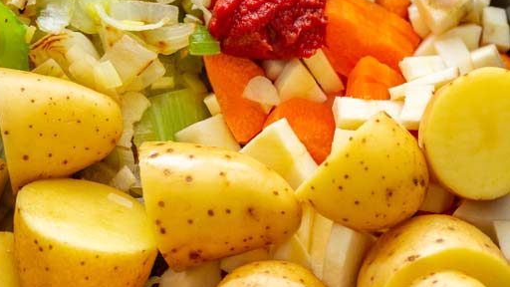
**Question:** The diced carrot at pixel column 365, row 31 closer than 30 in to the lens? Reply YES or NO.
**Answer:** YES

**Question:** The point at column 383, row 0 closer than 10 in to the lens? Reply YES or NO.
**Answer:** NO

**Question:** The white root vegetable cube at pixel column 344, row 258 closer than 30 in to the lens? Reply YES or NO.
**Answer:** YES

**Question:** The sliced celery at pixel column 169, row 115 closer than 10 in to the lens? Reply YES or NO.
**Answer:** NO

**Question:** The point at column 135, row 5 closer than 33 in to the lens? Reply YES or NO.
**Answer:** YES

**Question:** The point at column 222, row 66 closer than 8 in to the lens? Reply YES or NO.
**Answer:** NO

